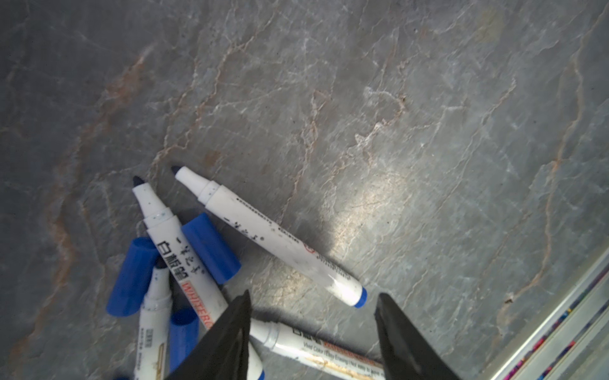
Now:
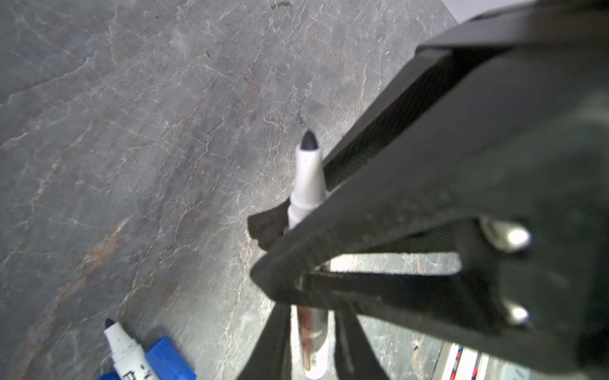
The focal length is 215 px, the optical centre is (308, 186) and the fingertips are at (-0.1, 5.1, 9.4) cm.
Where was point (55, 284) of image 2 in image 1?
[72, 121]
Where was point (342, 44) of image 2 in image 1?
out of view
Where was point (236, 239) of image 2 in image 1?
[297, 109]
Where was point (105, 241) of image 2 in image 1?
[125, 75]
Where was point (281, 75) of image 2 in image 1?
out of view
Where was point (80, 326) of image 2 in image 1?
[109, 179]
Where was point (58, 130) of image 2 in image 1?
out of view
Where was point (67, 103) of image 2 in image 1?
out of view
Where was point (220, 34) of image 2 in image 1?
out of view
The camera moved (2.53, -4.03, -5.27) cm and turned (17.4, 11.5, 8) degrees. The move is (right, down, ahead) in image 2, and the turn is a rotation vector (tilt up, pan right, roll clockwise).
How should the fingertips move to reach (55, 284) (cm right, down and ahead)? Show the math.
Same point in image 1: (72, 121)
Lens distortion: small
Without the rotation = (72, 121) rotated by (-17.4, -11.5, -8) degrees = (-47, 225)
Parallax in x = -47 - 55 = -102 px
Pixels from centre = -47 - 308 = -355 px
Depth = (focal length · move right - pixels from centre · move ahead) / parallax = (215 · 2.53 - (-355) · (-5.27)) / (-102) = (543.95 - 1870.85) / (-102) = -1326.9 / (-102) = 13.0 cm
Right of the camera ≈ -15.4 cm
Down from the camera ≈ 5.5 cm
From the fingertips = (right, down, depth) - fingertips = (-15.4, 5.5, 13.0) - (-0.1, 5.1, 9.4) = (-15.3, 0.4, 3.6) cm
If I closed now, would that point be between the fingertips? no
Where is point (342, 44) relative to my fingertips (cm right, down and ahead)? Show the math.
Same point in image 1: out of view, so can't triangulate
Depth ≈ 25.3 cm
Right of the camera ≈ 4.0 cm
Down from the camera ≈ -15.7 cm
From the fingertips = (right, down, depth) - fingertips = (4.0, -15.7, 25.3) - (-0.1, 5.1, 9.4) = (4.1, -20.8, 15.9) cm
If I closed now, would that point be between the fingertips? no
